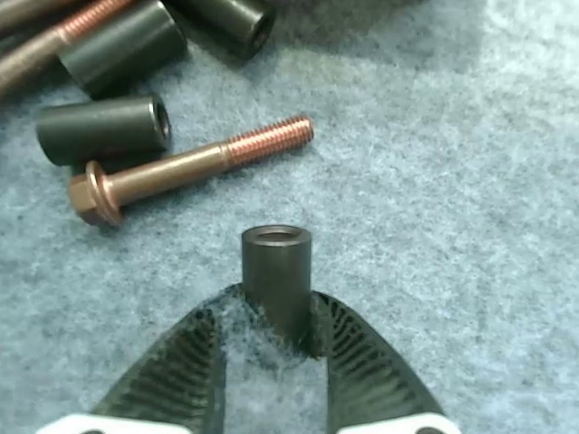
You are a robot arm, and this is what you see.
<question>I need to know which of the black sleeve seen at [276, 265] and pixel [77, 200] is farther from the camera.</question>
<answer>Pixel [77, 200].</answer>
